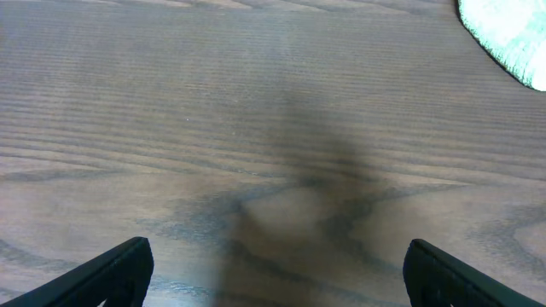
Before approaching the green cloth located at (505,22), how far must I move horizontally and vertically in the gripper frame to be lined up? 0.222 m to the right and 0.070 m up
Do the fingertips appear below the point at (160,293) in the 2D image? no
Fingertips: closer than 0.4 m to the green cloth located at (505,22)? yes
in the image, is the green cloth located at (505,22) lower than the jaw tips no
